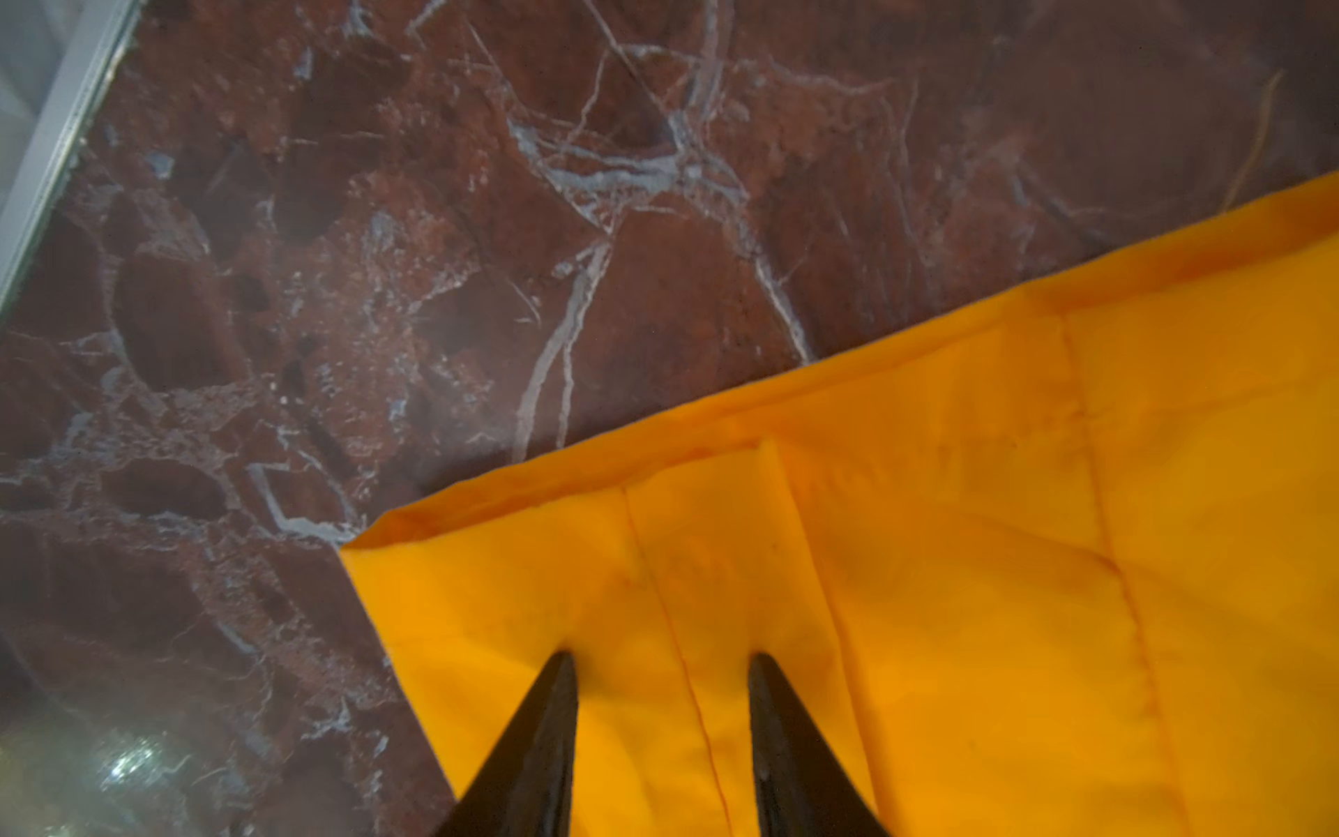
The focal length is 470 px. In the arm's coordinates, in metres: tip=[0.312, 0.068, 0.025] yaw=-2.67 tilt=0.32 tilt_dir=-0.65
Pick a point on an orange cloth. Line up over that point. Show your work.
Orange cloth: at (1011, 518)
Where the gripper would land: (668, 656)
Gap right in the image ≈ 0.066 m
Gap up in the image ≈ 0.034 m
Image right, in the arm's axes = (cos(yaw), sin(yaw)) = (cos(-2.67), sin(-2.67)) = (-0.891, -0.454)
Image up, in the arm's axes = (-sin(yaw), cos(yaw)) = (0.454, -0.891)
Move = gap right * image right + gap up * image up = 0.066 * (-0.891, -0.454) + 0.034 * (0.454, -0.891) = (-0.043, -0.060) m
Goal = tip + move = (0.312, 0.068) + (-0.043, -0.060) = (0.269, 0.008) m
Length of the move = sqrt((-0.043)^2 + (-0.060)^2) = 0.074 m
Lined up before moving (within 0.02 m)? 0.074 >= 0.02, so no
